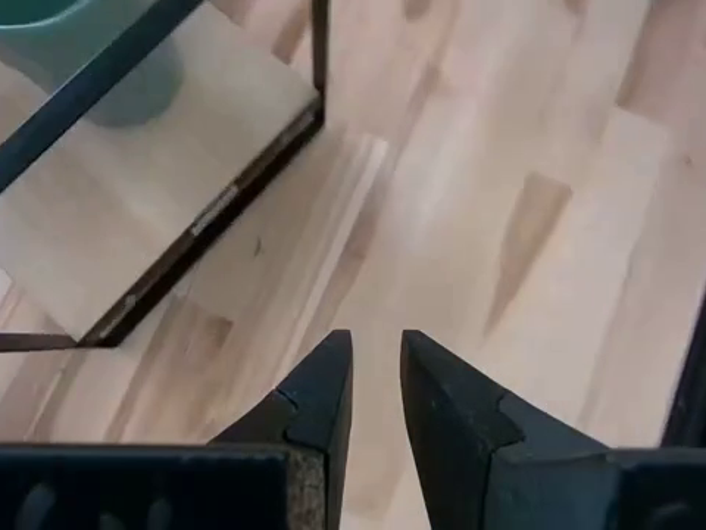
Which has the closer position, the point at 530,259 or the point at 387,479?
the point at 387,479

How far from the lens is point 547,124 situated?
0.333m

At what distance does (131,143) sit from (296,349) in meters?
0.157

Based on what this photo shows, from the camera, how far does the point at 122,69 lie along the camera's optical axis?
134mm

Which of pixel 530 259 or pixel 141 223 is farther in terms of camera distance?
pixel 530 259

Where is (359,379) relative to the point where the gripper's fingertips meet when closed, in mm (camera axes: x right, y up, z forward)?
(-3, -51, 189)

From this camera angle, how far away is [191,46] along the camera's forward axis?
0.284 metres

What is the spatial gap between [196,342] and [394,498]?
0.156m

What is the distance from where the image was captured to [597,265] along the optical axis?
0.317 meters

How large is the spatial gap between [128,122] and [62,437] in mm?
196

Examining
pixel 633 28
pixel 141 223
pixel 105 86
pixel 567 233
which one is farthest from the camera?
pixel 633 28

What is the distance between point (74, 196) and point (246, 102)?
112mm

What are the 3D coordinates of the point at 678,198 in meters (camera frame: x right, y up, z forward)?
(0.221, 0.045, 0.327)

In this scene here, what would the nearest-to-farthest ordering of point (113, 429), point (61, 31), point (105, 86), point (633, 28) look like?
1. point (105, 86)
2. point (61, 31)
3. point (113, 429)
4. point (633, 28)

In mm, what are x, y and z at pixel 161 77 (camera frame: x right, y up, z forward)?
(-114, 111, 279)

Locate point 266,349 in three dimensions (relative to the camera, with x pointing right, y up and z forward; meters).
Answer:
(-0.055, -0.053, 0.300)

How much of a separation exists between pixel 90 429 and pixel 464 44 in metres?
0.357

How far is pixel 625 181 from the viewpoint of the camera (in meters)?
0.328

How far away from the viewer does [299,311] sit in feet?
0.999

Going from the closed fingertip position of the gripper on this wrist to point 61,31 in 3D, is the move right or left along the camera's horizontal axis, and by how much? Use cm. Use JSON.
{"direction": "left", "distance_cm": 12.1}

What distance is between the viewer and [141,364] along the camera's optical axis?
295 mm

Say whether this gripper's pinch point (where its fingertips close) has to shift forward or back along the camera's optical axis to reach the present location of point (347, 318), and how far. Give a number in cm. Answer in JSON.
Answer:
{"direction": "forward", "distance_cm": 19.6}

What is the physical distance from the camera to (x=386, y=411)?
11.66 inches

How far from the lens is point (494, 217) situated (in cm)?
32.0

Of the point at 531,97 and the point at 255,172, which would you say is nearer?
the point at 255,172

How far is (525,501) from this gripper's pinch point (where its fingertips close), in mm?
59

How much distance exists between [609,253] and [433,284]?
4.72 inches
